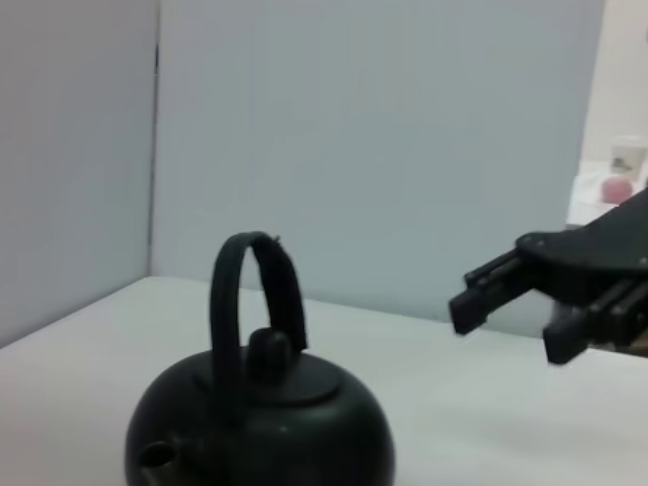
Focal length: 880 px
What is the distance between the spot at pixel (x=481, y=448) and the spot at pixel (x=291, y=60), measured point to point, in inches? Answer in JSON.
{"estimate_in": 16.2}
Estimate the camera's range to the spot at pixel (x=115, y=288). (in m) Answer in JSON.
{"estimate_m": 0.834}
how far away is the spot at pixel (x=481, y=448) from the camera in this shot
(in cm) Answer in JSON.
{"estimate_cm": 57.2}
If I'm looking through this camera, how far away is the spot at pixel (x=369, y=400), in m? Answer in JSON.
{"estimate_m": 0.431}
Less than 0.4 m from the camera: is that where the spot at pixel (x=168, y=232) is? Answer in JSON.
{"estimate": false}
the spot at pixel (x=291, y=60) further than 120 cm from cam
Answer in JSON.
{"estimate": false}
